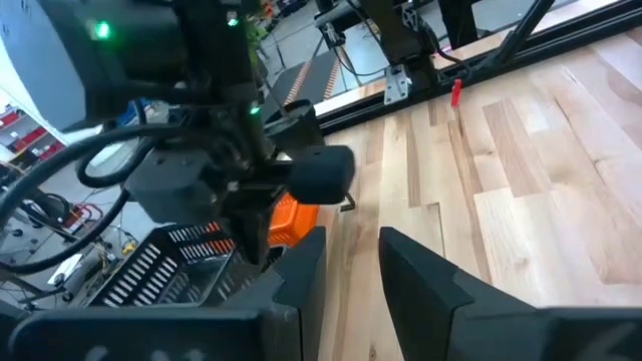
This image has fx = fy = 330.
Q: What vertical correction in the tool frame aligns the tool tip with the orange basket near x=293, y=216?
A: 11.8 centimeters down
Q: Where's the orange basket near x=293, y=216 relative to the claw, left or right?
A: left
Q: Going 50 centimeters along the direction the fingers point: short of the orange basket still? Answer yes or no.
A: no
